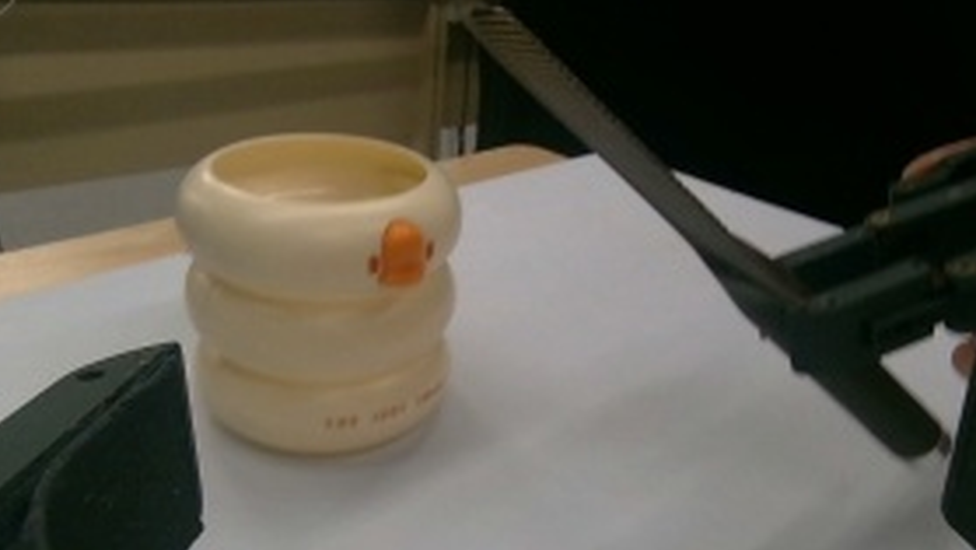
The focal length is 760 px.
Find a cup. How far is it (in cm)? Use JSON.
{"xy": [320, 289], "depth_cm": 25.0}
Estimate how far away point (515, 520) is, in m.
0.275
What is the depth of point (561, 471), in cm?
30.0
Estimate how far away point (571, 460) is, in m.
0.306
